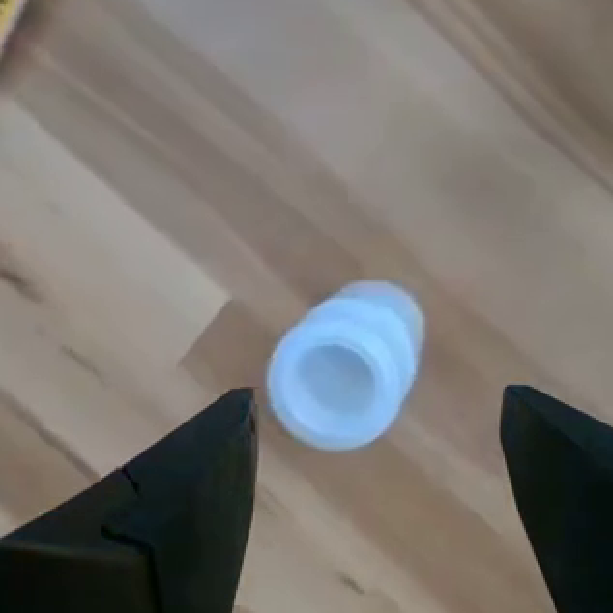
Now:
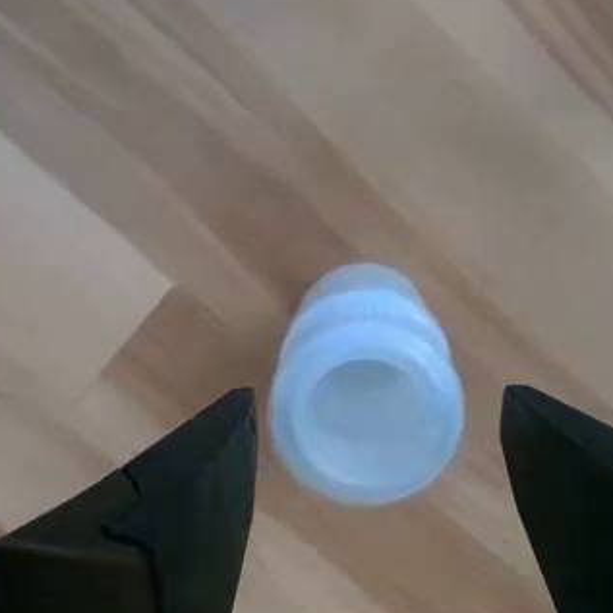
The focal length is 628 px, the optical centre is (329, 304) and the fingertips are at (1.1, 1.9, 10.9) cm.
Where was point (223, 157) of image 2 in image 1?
[269, 202]
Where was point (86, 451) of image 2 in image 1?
[159, 418]
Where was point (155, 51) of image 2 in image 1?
[220, 127]
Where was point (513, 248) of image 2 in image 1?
[496, 269]
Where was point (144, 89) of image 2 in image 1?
[211, 155]
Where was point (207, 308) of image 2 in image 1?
[256, 314]
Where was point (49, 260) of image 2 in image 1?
[144, 279]
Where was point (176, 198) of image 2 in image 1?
[234, 233]
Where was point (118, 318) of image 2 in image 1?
[191, 322]
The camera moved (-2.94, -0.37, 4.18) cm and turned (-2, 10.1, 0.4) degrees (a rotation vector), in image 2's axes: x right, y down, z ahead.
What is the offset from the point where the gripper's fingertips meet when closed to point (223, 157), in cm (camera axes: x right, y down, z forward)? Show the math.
Match in image 1: (269, 202)
Lens distortion: small
Corrected for the turn = (269, 202) rotated by (2, -10.1, -0.4) degrees = (153, 176)
Shift in x = 153 - 223 = -70 px
Pixels from centre = 153 - 329 = -176 px
Depth = (focal length * move right - pixels from centre * move ahead) / shift = (628 * (-2.94) - (-176) * 4.18) / (-70) = (-1846.32 - (-735.68)) / (-70) = -1110.64 / (-70) = 15.9 cm
Right of the camera = (x - centre x) * depth / focal length = (223 - 329) * 15.9 / 628 = -2.7 cm
Down from the camera = (y - centre y) * depth / focal length = (157 - 304) * 15.9 / 628 = -3.7 cm
From the fingertips = (right, down, depth) - fingertips = (-2.7, -3.7, 15.9) - (1.1, 1.9, 10.9) = (-3.8, -5.6, 5.0) cm
Would the fingertips close on that exact spot? no
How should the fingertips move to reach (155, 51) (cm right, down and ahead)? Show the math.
Match in image 1: (220, 127)
Lens distortion: small
Corrected for the turn = (220, 127) rotated by (2, -10.1, -0.4) degrees = (98, 95)
Shift in x = 98 - 155 = -57 px
Pixels from centre = 98 - 329 = -231 px
Depth = (focal length * move right - pixels from centre * move ahead) / shift = (628 * (-2.94) - (-231) * 4.18) / (-57) = (-1846.32 - (-965.58)) / (-57) = -880.74 / (-57) = 15.5 cm
Right of the camera = (x - centre x) * depth / focal length = (155 - 329) * 15.5 / 628 = -4.3 cm
Down from the camera = (y - centre y) * depth / focal length = (51 - 304) * 15.5 / 628 = -6.2 cm
From the fingertips = (right, down, depth) - fingertips = (-4.3, -6.2, 15.5) - (1.1, 1.9, 10.9) = (-5.4, -8.1, 4.6) cm
Would the fingertips close on that exact spot? no
